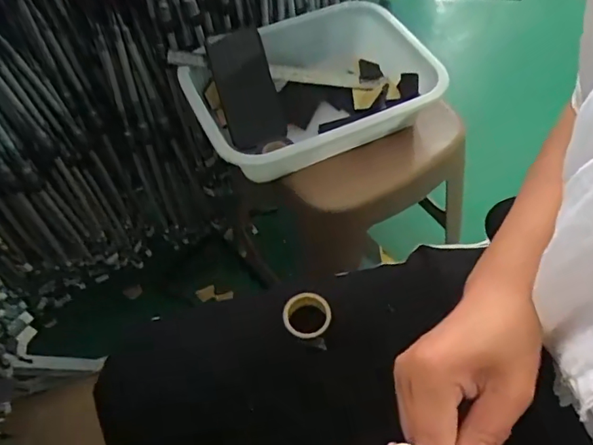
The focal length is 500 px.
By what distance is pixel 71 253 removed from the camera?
884mm

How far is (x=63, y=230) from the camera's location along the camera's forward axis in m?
0.836

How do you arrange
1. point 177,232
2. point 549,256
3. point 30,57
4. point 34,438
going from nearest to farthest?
point 549,256, point 30,57, point 34,438, point 177,232

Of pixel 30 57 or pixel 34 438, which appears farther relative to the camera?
pixel 34 438

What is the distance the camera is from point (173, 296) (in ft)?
3.643

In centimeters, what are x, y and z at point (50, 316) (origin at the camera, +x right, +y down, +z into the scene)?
(-50.9, 19.6, 103.7)

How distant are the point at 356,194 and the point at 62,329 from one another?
738 millimetres

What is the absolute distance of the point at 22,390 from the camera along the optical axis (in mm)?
844

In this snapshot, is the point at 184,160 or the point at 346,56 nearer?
the point at 346,56

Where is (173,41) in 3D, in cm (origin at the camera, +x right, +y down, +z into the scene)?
(-17.6, -26.1, 72.4)

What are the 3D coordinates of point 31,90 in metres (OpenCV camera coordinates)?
(-0.358, -0.179, 0.681)

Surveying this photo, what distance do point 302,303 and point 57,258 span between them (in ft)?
2.082

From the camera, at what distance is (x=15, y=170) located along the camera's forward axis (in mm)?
706

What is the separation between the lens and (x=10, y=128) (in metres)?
0.666

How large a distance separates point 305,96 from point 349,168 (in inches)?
6.33

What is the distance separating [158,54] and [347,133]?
316 millimetres

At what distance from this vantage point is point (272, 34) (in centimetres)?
74.9

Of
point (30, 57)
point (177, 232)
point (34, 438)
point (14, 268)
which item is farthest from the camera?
point (177, 232)

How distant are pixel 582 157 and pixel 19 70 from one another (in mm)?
668

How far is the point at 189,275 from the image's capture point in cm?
110.6

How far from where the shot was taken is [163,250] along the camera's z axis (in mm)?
1043

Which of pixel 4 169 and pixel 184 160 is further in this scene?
pixel 184 160

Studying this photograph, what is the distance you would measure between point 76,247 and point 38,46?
13.85 inches
